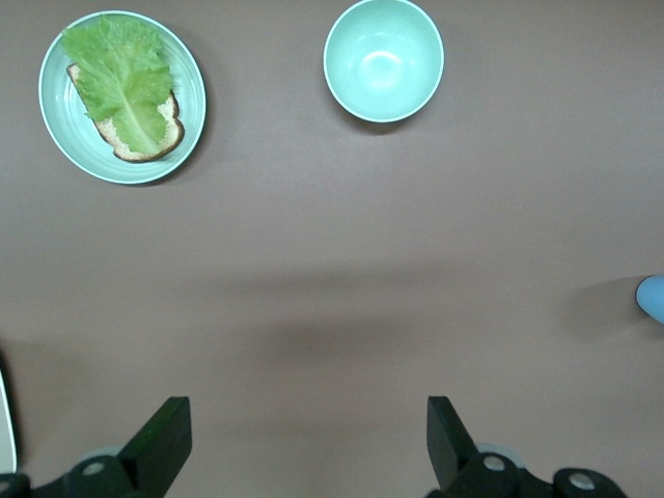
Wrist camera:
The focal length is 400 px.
From the current fingertip position, the light blue cup at column 384, row 56 is reached by moving 7 cm to the right, 27 cm up and 35 cm forward.
